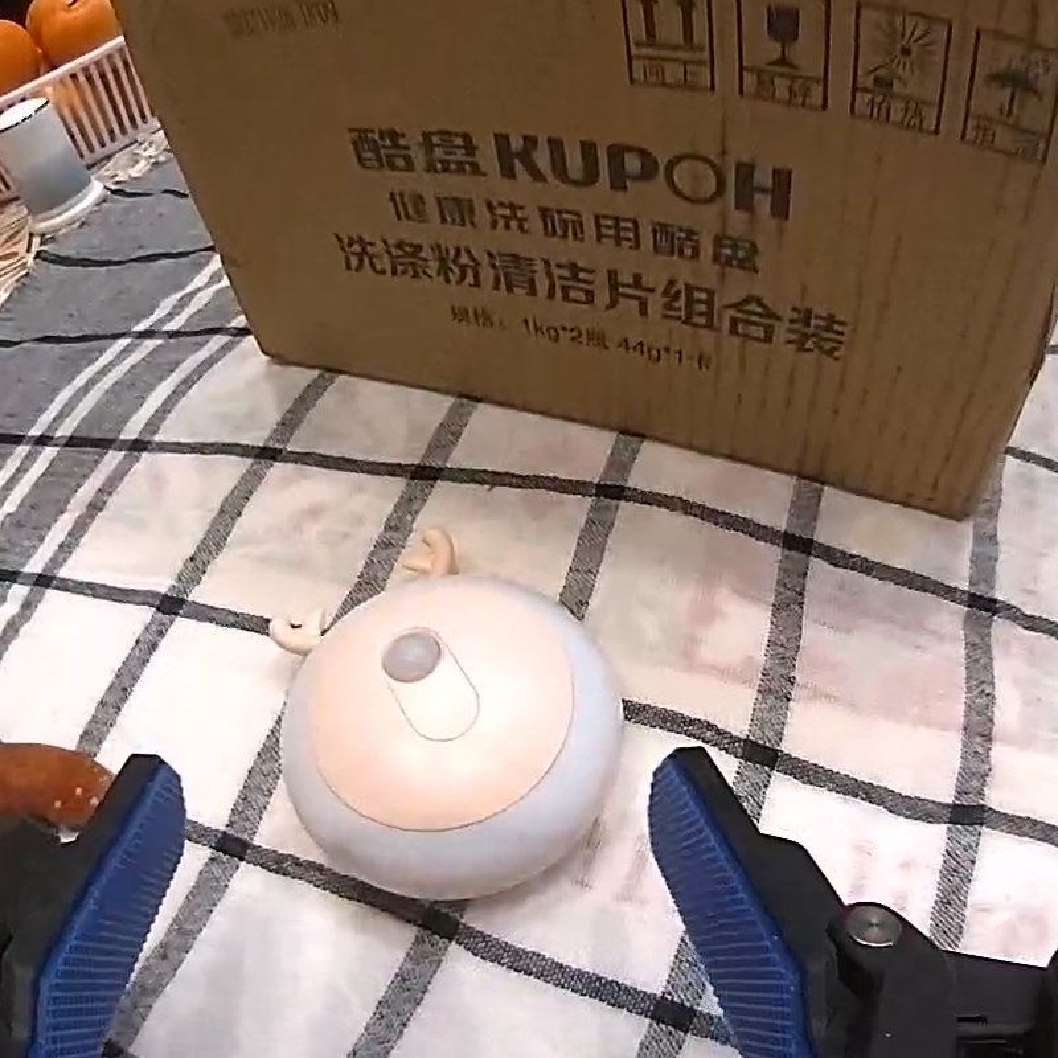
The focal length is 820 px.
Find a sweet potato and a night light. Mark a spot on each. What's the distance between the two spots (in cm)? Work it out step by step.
Sweet potato: pixel (32, 782), depth: about 18.4 cm
Night light: pixel (451, 762), depth: about 14.4 cm
Offset across the image: about 10.5 cm
Depth offset = 18.4 - 14.4 = 4.0 cm
Straight-line distance = sqrt(offset across the image^2 + depth offset^2) = sqrt(10.5^2 + 4.0^2) = 11.2 cm
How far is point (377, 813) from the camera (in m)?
0.14
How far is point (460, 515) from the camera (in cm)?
22.0
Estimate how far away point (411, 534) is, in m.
0.22
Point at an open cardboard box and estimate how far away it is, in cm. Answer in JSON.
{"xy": [647, 197], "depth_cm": 15.5}
